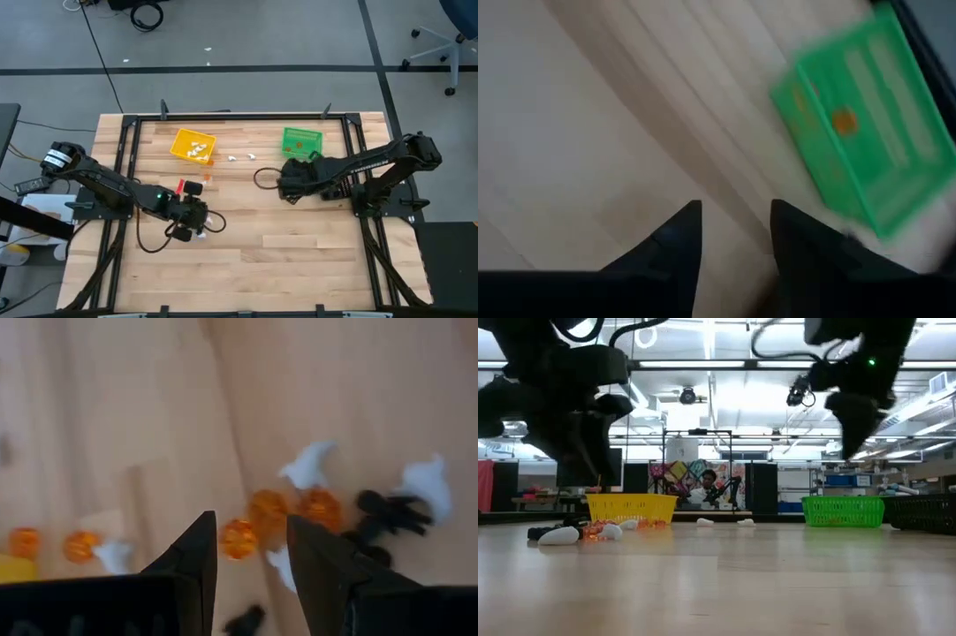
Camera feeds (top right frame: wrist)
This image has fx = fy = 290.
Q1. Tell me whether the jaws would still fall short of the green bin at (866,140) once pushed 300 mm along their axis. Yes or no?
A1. no

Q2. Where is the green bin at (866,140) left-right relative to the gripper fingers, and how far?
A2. right: 139 mm

